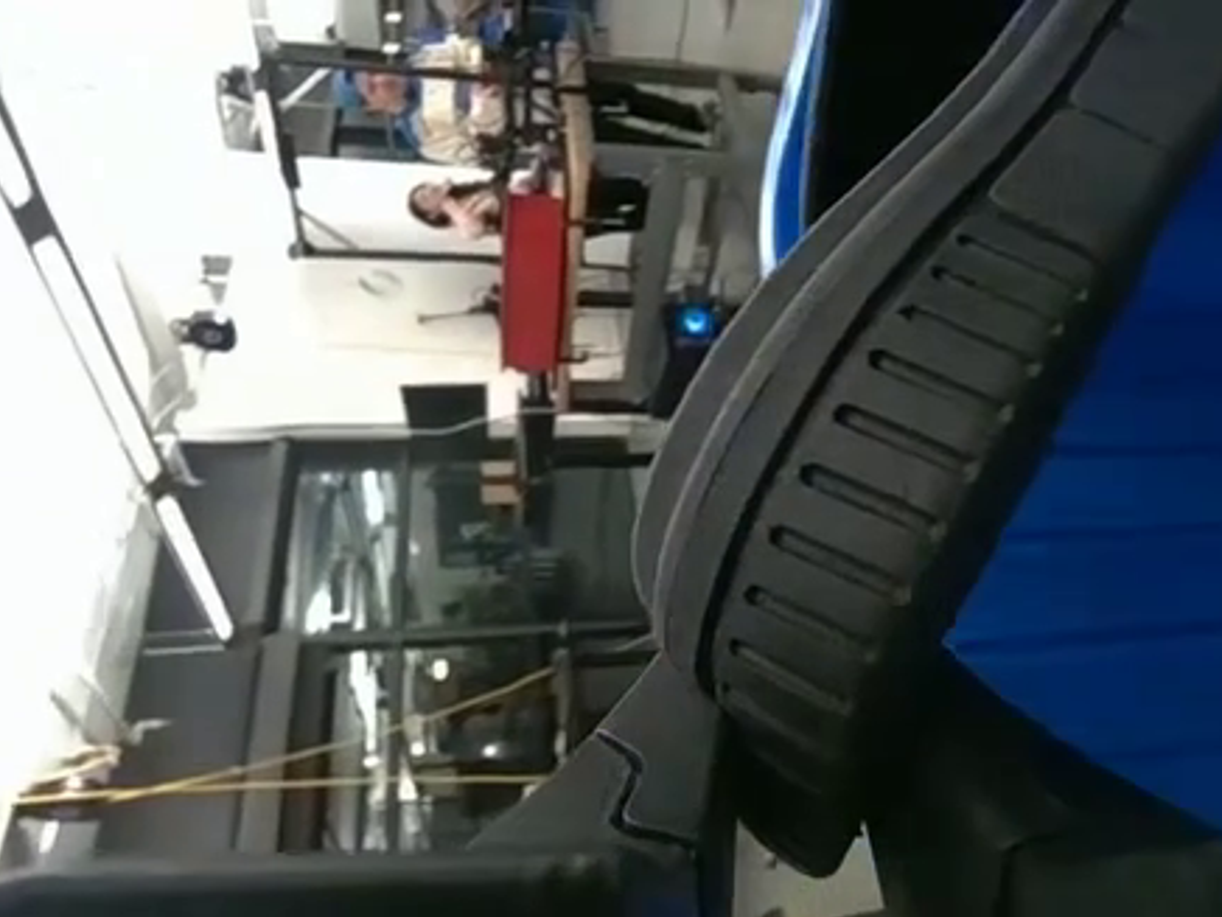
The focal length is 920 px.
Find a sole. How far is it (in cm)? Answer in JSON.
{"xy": [895, 368], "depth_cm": 7.6}
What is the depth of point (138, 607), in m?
3.977
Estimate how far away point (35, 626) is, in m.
3.341
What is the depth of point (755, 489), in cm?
7.8
